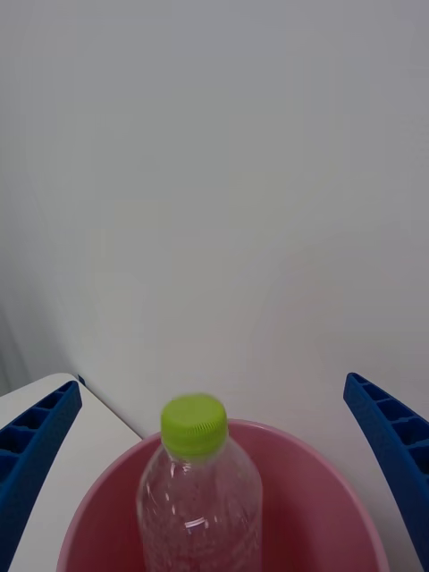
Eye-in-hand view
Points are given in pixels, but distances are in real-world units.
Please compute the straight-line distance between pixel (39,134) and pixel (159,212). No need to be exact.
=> 12 inches
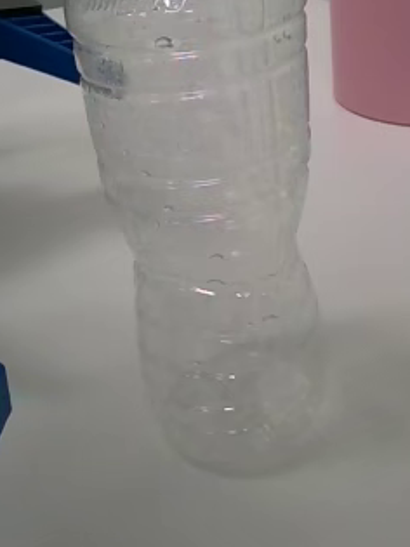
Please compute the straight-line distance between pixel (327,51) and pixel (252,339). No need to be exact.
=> 19 inches
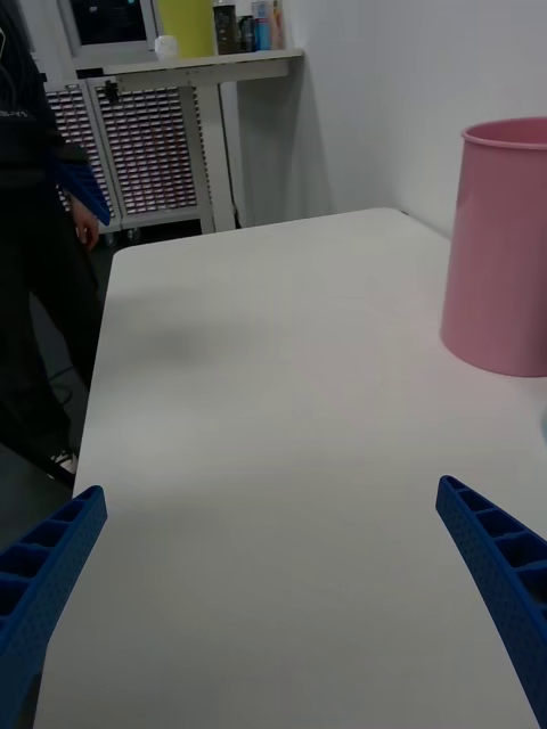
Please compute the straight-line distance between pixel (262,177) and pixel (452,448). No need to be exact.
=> 87 inches
